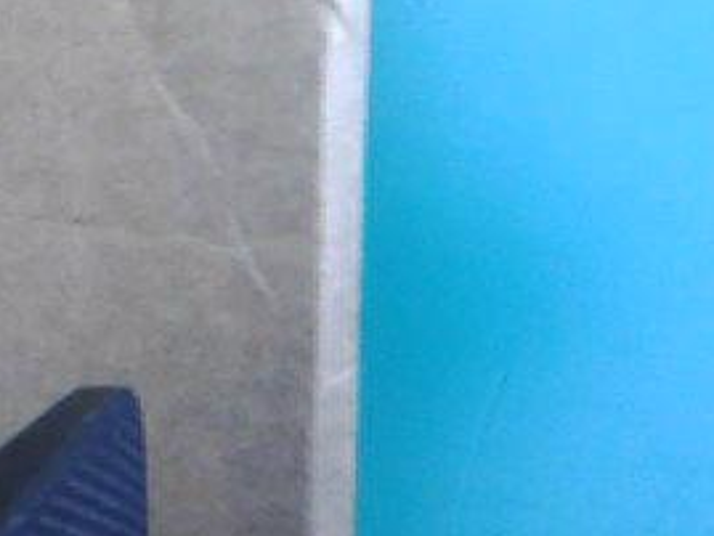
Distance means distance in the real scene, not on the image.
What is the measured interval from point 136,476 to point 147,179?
0.098 ft

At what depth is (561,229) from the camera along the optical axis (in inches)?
9.24

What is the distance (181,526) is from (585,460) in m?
0.122

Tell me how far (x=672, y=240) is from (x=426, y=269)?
45 mm

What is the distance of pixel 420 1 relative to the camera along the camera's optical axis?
227mm

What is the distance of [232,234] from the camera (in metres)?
0.127

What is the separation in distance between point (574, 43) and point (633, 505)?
85 millimetres

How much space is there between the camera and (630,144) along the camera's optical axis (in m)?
0.232

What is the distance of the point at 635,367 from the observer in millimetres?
239

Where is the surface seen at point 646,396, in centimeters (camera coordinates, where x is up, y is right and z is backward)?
(-2.3, 5.3, -23.9)

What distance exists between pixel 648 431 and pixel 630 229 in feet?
0.122

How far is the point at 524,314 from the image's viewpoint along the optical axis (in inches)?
9.33

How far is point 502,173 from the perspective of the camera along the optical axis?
233 mm

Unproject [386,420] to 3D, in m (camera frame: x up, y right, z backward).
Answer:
(-0.027, 0.005, -0.240)

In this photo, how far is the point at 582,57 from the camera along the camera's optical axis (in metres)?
0.229

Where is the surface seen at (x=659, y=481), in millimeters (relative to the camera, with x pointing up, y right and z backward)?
(-39, 55, -242)

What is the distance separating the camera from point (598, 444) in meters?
0.241

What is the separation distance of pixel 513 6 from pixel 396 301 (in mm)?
57
